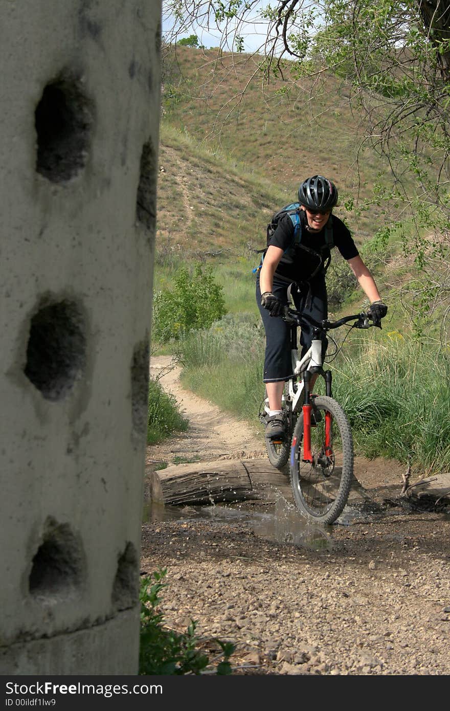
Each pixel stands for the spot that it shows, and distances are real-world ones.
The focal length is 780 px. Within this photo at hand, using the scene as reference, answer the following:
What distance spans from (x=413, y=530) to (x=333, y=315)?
12754 mm

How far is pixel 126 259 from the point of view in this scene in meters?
2.19

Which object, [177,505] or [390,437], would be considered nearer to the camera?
[177,505]

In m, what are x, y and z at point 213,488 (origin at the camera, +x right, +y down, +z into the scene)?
(-0.09, 1.09, 6.38)

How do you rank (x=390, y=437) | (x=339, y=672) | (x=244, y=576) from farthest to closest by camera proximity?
1. (x=390, y=437)
2. (x=244, y=576)
3. (x=339, y=672)

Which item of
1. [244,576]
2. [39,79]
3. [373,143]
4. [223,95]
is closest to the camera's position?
[39,79]

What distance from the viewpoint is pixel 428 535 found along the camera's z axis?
5.50 meters

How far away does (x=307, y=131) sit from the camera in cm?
4728

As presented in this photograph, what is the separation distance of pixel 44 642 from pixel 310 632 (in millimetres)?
1900

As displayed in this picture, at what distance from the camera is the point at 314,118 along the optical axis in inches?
336

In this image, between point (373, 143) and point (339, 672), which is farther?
point (373, 143)

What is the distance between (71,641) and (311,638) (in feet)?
5.72

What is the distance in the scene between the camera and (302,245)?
5895 millimetres

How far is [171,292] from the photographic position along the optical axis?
1909 cm

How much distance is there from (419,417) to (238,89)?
4.38 meters

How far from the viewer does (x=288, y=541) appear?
5.43m

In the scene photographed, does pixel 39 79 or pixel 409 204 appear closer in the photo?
pixel 39 79

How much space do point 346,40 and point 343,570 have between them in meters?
5.69

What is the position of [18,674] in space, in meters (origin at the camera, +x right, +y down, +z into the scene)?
(-0.54, 0.83, 2.02)

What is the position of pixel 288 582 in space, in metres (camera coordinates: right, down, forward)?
(0.35, 1.25, 4.30)

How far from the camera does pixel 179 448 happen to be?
8.99 metres

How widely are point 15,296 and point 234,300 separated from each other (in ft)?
74.3

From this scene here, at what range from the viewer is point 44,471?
6.56ft
